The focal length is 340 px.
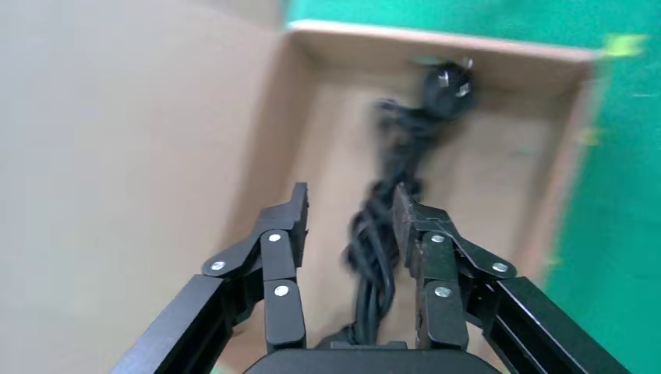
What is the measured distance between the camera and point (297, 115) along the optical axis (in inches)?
10.02

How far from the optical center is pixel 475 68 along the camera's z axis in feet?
0.656

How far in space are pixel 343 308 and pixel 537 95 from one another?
0.188 m

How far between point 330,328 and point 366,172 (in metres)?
0.116

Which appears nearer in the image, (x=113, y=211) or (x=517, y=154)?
(x=517, y=154)

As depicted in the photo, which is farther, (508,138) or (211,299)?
(508,138)

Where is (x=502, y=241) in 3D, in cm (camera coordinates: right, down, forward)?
(10.5, 3.1, 20.7)

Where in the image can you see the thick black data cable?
[379, 227]

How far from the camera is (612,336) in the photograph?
0.183m

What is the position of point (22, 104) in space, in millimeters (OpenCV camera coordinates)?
(-352, -99, 384)

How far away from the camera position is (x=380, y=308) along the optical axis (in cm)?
19.9

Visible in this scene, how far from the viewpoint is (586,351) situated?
75 mm

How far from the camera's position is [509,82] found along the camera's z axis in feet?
0.664

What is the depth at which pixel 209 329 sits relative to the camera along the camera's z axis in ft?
0.300

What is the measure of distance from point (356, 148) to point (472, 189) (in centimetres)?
8.4

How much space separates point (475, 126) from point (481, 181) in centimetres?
3.6

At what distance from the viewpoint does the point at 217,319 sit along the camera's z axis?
9.5cm

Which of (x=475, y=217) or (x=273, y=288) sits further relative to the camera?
(x=475, y=217)
